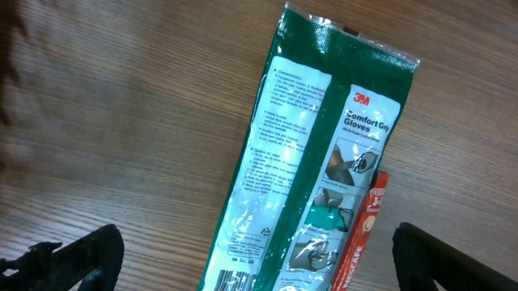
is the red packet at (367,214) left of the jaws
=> no
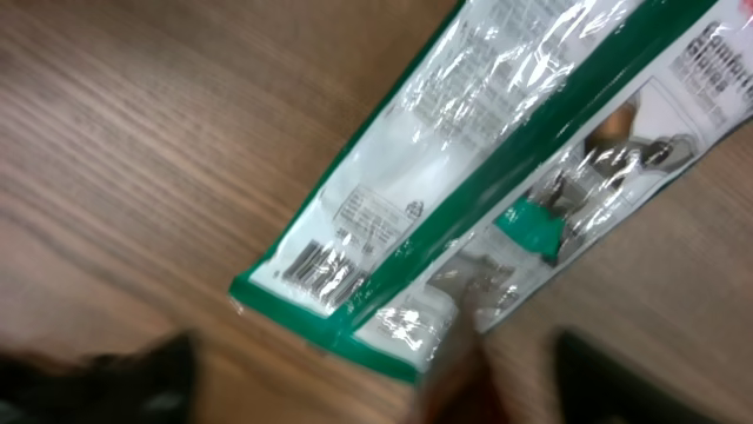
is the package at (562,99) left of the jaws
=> no
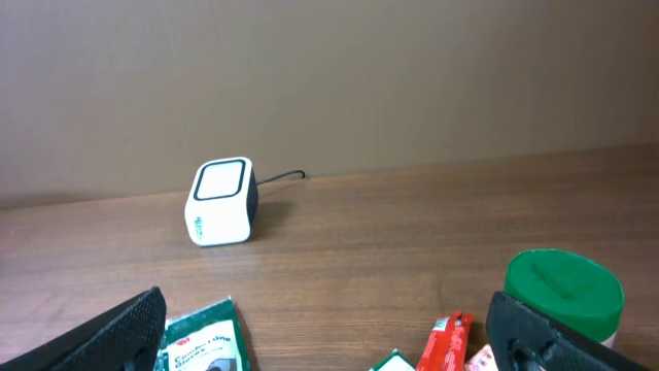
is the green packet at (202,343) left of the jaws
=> yes
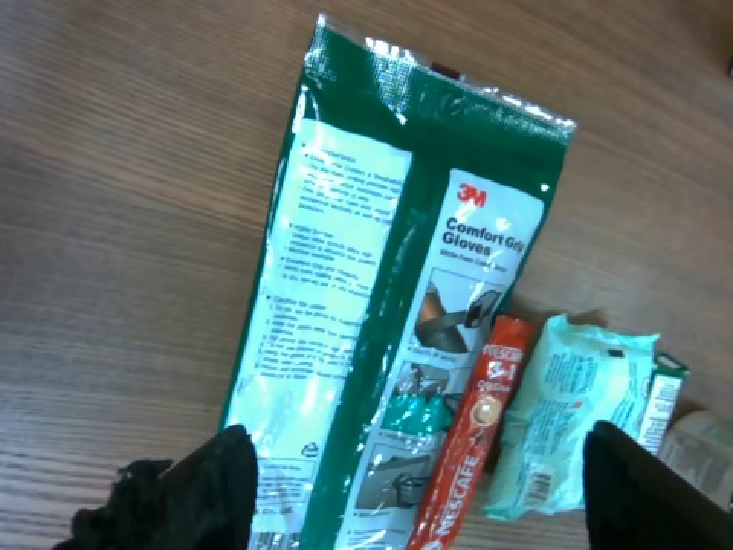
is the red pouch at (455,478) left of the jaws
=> no
